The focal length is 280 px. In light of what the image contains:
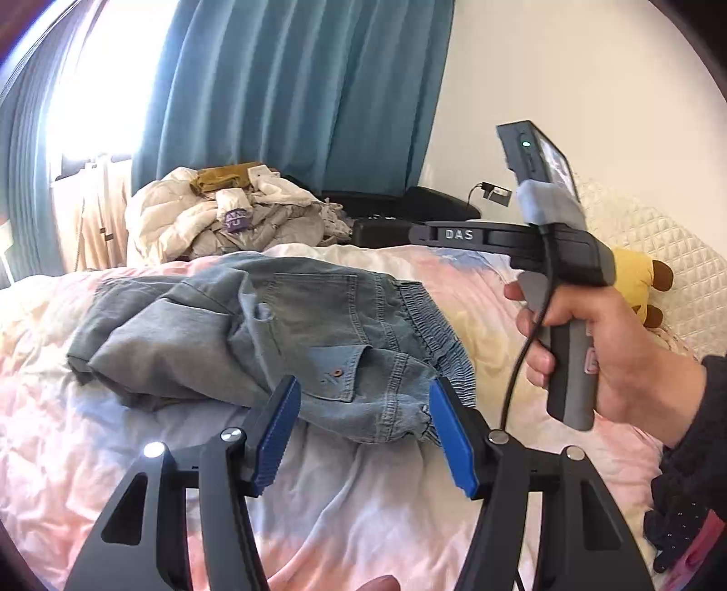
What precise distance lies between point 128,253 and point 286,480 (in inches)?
41.54

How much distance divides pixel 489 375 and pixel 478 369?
0.022 metres

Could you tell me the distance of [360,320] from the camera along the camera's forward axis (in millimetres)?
466

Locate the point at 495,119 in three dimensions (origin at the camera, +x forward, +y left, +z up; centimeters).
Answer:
(108.7, -70.2, 101.2)

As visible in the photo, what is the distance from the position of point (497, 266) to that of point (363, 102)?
4.159 feet

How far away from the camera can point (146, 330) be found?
24.7 centimetres

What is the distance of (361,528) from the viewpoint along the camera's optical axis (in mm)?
208

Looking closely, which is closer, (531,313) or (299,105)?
(531,313)

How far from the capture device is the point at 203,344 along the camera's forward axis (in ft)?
0.879

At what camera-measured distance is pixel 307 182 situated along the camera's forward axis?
1.434m

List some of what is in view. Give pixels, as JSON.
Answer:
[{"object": "pastel bedspread", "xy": [113, 454]}, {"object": "quilted headboard", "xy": [658, 254]}, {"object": "dark sleeve", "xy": [695, 454]}, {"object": "yellow plush toy", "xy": [641, 282]}]

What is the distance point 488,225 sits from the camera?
0.509 feet

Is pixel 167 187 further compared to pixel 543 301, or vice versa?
pixel 167 187

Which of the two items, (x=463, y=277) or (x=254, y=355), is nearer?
(x=254, y=355)

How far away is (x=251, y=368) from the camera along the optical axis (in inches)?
11.40

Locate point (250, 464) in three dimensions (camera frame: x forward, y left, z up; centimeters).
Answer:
(6.8, 3.2, -4.4)

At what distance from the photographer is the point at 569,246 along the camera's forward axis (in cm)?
12.2

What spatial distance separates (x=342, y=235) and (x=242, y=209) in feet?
1.604
